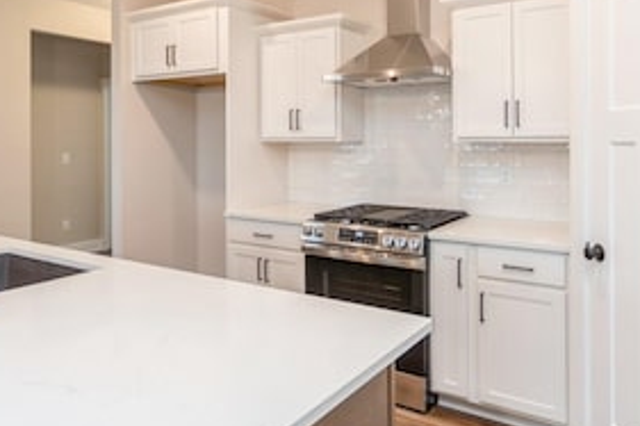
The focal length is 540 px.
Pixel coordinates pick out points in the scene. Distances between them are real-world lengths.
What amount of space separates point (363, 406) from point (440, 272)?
1.48m

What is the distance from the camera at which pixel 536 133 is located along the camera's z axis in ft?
8.42

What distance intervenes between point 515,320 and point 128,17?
3.38m

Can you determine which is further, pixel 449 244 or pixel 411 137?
pixel 411 137

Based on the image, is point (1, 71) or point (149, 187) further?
point (1, 71)

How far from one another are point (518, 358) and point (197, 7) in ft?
9.49

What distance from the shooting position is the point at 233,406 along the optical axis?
996 millimetres

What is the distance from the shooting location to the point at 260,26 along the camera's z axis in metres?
3.69

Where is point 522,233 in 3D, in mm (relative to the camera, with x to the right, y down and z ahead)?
(1022, 87, 2601)

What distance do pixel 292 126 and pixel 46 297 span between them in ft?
7.09

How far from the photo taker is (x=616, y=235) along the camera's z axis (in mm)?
1895

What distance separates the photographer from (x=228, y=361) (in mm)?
1194

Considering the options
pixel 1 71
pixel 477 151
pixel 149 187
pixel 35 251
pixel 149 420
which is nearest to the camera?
pixel 149 420

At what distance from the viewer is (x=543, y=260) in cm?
237

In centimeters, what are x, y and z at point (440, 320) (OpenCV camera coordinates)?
(63, 52, 274)

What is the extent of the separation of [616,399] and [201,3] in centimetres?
320

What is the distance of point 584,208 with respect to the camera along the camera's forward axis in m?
2.04

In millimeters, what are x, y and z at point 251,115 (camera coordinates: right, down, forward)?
(-445, -705, 3745)

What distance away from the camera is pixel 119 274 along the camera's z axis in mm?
1941

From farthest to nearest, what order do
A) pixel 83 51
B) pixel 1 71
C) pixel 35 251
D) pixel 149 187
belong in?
pixel 83 51 > pixel 1 71 > pixel 149 187 > pixel 35 251

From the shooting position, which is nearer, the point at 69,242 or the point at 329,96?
the point at 329,96

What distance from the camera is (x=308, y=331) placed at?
4.42 feet

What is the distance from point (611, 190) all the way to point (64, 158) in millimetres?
6158
